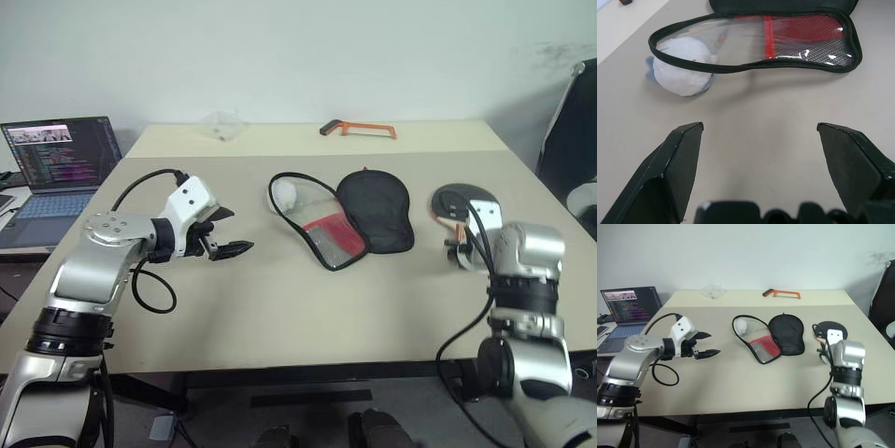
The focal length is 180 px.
Which sits further from the lens, the point at [657, 53] or the point at [810, 11]?
Answer:
the point at [810, 11]
What's the length of the vector from the point at [885, 157] to the point at [810, 11]? A rough figure will do.
Answer:
roughly 27 cm
Can you estimate how far the point at [842, 140] is from the point at [814, 20]? A rough figure will do.
Answer:
roughly 24 cm
